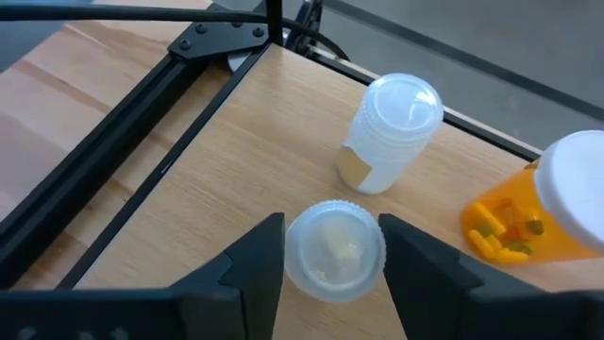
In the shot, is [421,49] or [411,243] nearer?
[411,243]

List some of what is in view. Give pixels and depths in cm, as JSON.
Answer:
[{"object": "white bottle", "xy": [335, 250], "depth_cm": 10.0}, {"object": "orange bottle", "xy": [538, 211], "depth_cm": 11.2}]

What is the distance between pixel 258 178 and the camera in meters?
0.169

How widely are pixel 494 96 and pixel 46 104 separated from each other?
1505 mm

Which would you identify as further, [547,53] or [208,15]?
[547,53]

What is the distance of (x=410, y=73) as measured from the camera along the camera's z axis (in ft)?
4.412

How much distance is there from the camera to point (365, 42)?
1404mm

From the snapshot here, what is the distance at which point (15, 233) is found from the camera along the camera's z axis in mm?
177

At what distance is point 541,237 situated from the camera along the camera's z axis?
0.119 meters

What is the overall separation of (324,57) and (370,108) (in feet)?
0.449

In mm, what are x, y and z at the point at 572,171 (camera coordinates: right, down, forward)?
(92, -1, 104)

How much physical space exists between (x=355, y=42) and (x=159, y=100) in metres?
1.349

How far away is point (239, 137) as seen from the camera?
0.177 m

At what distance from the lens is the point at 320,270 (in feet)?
0.326

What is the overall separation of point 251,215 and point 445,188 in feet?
0.358

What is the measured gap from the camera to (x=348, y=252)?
0.100m

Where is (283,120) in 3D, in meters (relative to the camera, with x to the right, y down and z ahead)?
(-0.013, -0.031, 0.183)

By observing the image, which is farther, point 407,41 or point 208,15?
point 407,41
